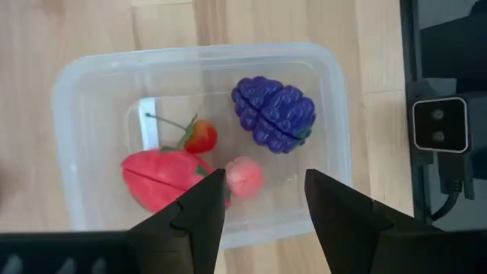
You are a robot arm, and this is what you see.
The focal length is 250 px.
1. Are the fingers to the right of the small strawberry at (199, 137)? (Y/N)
Y.
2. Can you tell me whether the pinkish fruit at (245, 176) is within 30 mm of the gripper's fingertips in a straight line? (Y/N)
N.
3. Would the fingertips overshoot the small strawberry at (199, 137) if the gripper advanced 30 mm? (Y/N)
N.
